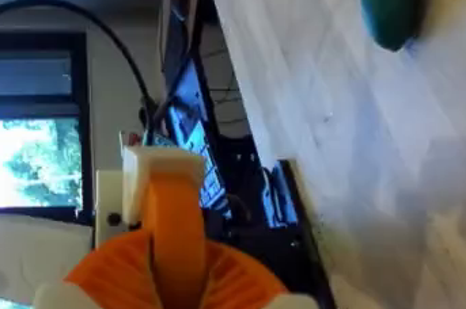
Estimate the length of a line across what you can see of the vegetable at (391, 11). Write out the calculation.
Physical span ≈ 3.3 cm
Opposite edges: (364, 11), (424, 11)
Span in the image = 424 - 364 = 60 px
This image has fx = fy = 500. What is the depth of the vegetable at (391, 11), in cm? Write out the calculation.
Distance = focal length * physical span / span in the image = 500 * 3.3 / 60 = 27.5 cm
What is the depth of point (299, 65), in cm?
46.4
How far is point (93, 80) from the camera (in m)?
3.085
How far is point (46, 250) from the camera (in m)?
0.324
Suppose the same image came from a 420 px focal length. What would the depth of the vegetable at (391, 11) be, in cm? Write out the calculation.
Distance = focal length * physical span / span in the image = 420 * 3.3 / 60 = 23.1 cm
